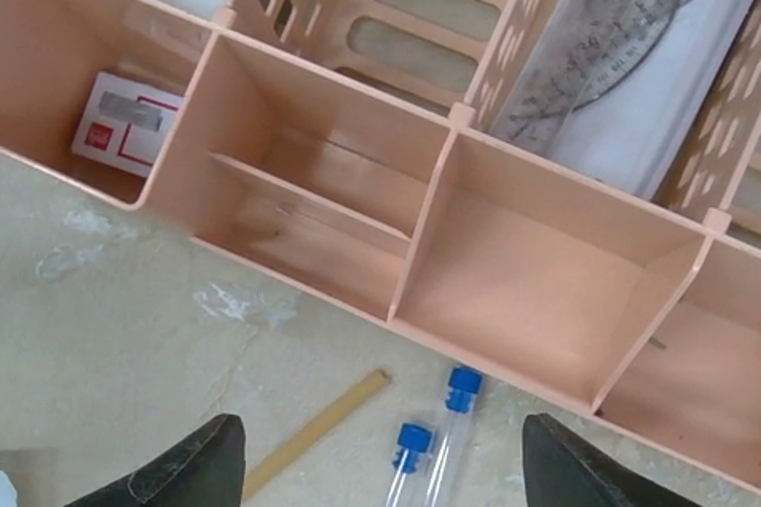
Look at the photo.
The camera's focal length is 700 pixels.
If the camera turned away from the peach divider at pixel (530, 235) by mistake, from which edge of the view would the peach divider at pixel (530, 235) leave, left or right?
right
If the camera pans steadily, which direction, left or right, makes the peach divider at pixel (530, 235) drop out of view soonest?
left
